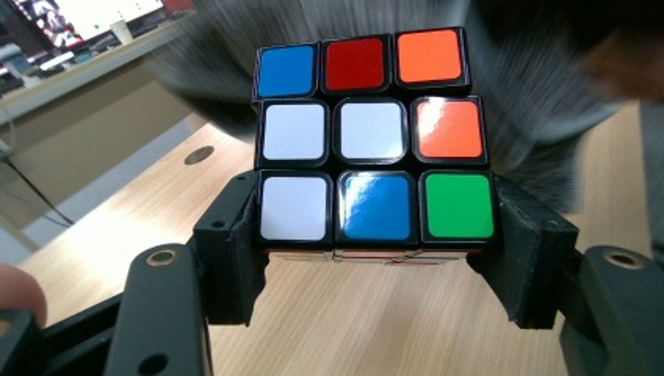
<question>Q: distance between point column 332, row 314 and the cube at column 368, row 141?</question>
<answer>0.18 m</answer>
<question>Q: distance between point column 495, row 301 and point column 453, row 248?</question>
<answer>0.16 m</answer>
<question>Q: distance between point column 113, row 155 and point column 38, row 115?</question>
<answer>0.29 m</answer>
<question>Q: distance between point column 378, row 315 and point column 234, row 227?</question>
<answer>0.18 m</answer>
<question>From this vantage point, how far off is point column 495, row 301?</question>
<answer>0.21 m</answer>
<question>Distance of the cube at column 368, row 141 from the lens?</question>
<answer>0.09 m</answer>
<question>Determine whether point column 113, row 155 is positioned at a distance of less than 3.2 m from the camera. Reply YES or NO.</question>
<answer>YES</answer>
